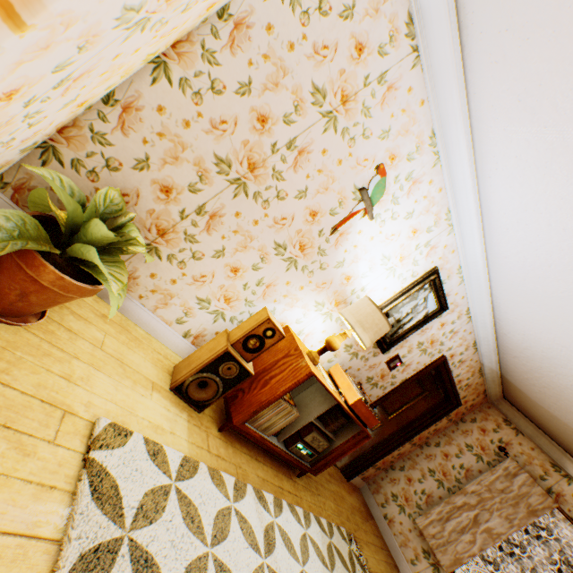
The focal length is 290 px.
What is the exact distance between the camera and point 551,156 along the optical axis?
195 cm

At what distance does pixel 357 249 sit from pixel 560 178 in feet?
4.89

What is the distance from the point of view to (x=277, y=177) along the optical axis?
2.18m

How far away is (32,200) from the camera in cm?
159

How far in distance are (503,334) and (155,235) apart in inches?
175

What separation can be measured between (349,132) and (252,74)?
2.66ft

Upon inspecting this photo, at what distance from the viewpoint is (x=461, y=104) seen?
2.23m

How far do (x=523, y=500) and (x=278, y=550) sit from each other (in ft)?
14.5

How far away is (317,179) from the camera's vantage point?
2.29 m

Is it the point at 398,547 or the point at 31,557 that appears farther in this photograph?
the point at 398,547

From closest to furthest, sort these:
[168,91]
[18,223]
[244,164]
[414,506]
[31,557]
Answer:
[31,557]
[18,223]
[168,91]
[244,164]
[414,506]

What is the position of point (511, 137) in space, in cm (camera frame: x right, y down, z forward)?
(166, -110, 211)

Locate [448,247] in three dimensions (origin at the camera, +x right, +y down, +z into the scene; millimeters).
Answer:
(1760, -424, 3121)

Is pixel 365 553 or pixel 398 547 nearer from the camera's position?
pixel 365 553

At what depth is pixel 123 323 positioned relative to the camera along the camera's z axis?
225cm

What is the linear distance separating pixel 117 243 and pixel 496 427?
6.51 m

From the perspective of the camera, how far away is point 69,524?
1.13m

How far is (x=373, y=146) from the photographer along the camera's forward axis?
230cm

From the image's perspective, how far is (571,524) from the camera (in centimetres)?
402

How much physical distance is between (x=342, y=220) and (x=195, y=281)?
1369mm

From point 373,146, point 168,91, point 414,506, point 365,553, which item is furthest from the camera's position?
point 414,506

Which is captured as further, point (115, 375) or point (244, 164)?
point (244, 164)

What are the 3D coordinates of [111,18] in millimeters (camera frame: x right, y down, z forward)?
(-501, -767, 819)
